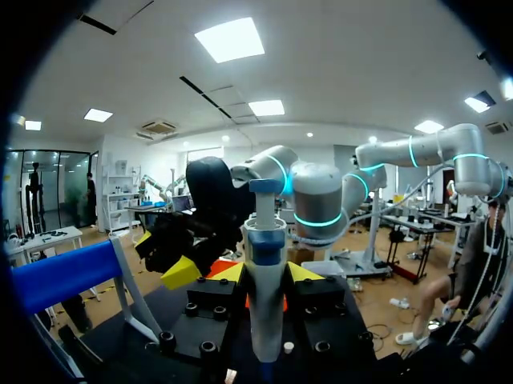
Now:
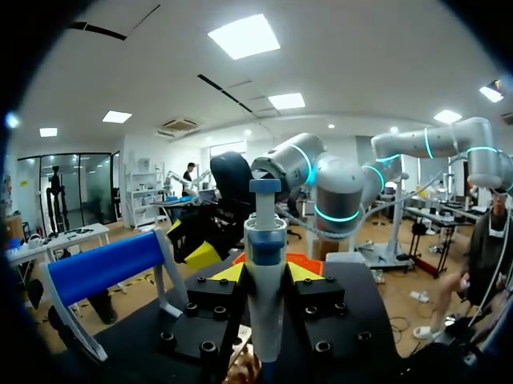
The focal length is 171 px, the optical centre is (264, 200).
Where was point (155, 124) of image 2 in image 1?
[134, 125]
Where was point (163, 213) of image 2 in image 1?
[138, 218]
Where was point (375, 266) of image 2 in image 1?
[352, 275]
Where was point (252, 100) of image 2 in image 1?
[232, 105]
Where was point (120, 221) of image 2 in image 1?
[96, 224]
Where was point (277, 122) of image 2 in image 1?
[256, 129]
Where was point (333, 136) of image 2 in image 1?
[311, 145]
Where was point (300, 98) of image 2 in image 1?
[280, 105]
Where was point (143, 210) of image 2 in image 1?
[119, 214]
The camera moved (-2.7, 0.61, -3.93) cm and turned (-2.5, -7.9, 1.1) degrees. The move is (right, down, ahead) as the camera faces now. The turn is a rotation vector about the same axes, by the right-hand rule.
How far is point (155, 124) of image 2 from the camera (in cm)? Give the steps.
Same point in image 1: (134, 125)
Lens distortion: too large to triangulate
Depth by eye ≈ 318.4 cm
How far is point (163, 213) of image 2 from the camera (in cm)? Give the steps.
Same point in image 1: (138, 218)
Lens distortion: too large to triangulate
Depth by eye ≈ 455.4 cm
